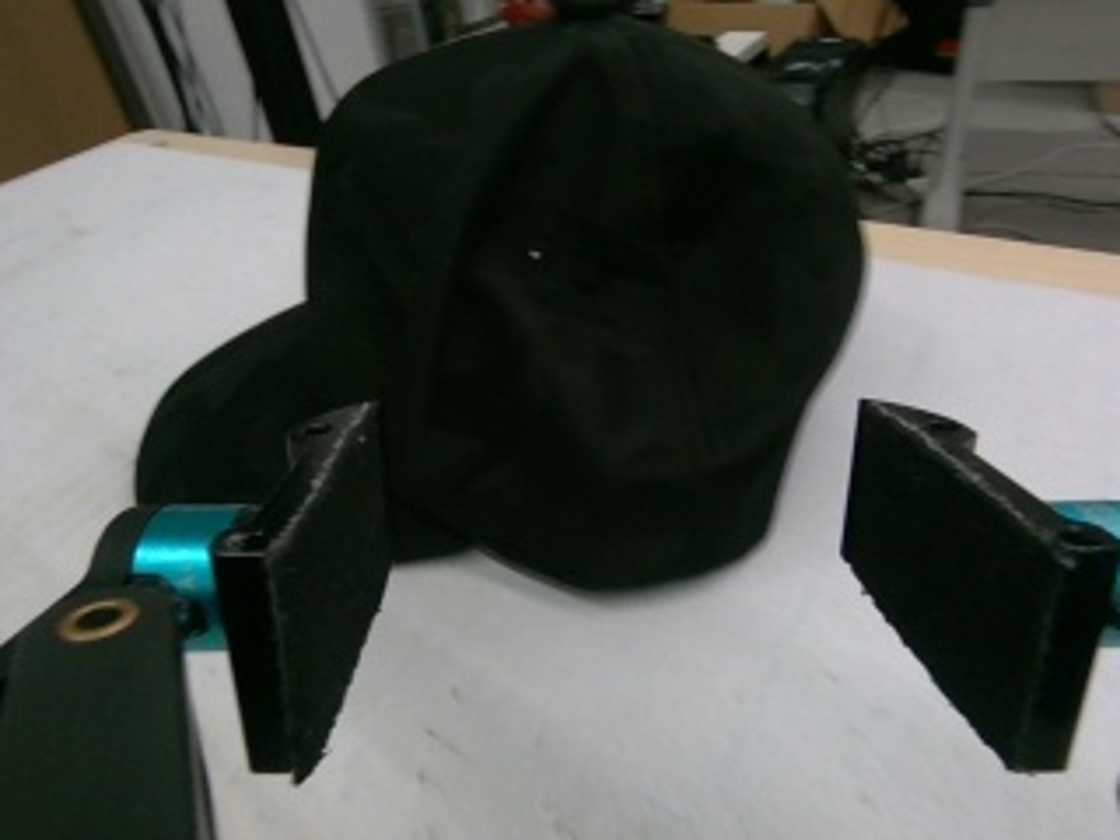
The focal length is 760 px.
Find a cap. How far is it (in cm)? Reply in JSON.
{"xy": [586, 239], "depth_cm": 19.0}
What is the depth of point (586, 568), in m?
0.20
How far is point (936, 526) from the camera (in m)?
0.09
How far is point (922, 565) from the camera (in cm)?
8.7
